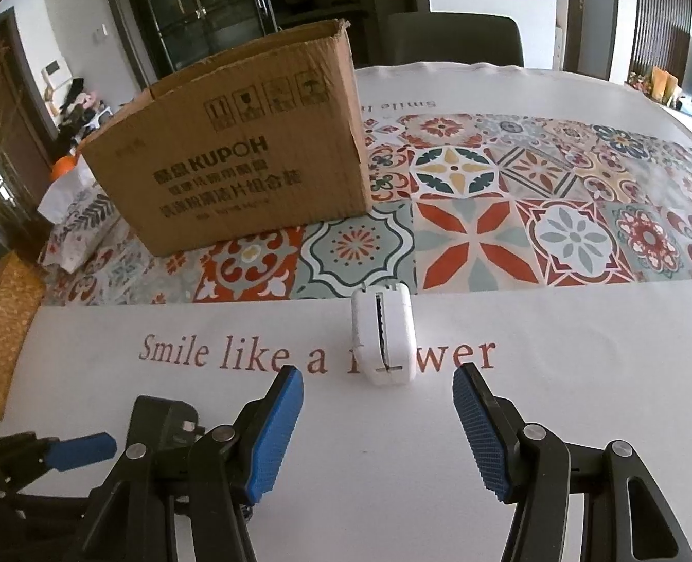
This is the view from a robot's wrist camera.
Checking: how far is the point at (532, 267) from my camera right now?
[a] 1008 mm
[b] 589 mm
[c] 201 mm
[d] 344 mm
c
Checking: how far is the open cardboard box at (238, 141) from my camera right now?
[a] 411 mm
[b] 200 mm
b
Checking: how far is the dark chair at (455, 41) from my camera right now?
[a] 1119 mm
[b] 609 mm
b
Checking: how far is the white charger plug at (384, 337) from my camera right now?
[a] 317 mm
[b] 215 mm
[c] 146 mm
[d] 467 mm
c
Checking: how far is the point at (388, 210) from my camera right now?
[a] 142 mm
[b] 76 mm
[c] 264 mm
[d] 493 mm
c
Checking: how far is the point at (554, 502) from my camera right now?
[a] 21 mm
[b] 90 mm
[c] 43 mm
c
